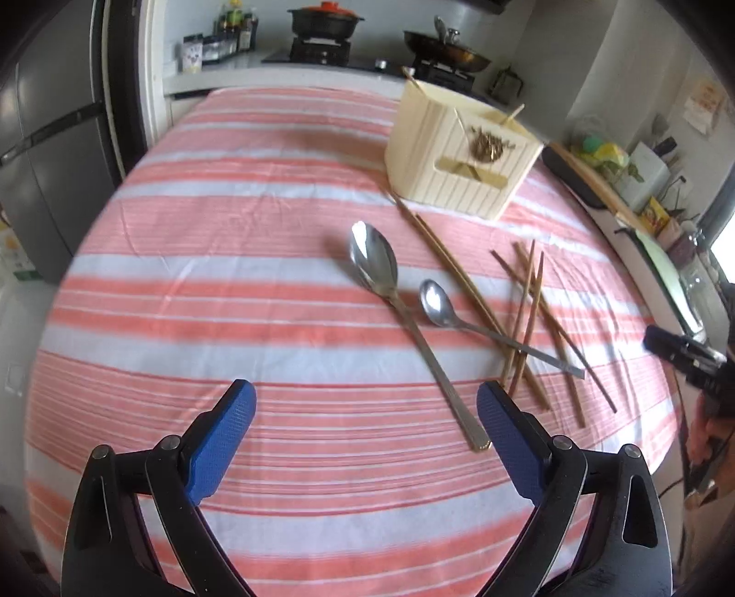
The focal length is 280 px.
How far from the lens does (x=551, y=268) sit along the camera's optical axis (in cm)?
31.8

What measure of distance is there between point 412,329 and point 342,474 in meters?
0.117

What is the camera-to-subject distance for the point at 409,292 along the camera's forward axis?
23.6 cm

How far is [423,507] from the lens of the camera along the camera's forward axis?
5.51 inches

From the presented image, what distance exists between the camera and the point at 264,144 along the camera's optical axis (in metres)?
0.326

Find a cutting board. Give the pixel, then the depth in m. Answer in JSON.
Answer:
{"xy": [592, 179], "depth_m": 0.483}

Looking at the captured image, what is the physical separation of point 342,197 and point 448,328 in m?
0.176

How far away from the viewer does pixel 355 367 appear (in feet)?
0.618

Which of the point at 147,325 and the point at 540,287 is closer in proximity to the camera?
the point at 147,325

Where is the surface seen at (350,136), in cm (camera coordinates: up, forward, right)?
(26.2, 38.9, -2.3)

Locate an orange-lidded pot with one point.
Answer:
(327,20)

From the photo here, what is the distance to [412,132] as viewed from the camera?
260mm

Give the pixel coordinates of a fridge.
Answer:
(46,150)

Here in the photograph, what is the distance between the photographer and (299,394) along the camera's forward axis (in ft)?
0.553

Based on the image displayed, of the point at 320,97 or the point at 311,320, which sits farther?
the point at 320,97

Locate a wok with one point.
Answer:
[446,48]

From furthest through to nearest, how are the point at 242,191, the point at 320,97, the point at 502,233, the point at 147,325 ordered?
the point at 320,97, the point at 502,233, the point at 242,191, the point at 147,325

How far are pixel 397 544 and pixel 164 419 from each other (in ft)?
0.531

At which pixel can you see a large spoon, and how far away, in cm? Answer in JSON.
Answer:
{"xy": [405, 322], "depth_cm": 21.8}

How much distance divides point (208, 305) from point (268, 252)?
69 millimetres

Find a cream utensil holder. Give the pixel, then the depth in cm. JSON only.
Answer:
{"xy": [460, 150], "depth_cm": 25.8}

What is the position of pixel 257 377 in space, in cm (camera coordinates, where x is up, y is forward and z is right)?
(-4.7, 16.8, -6.9)

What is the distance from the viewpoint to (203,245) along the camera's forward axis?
21.5cm
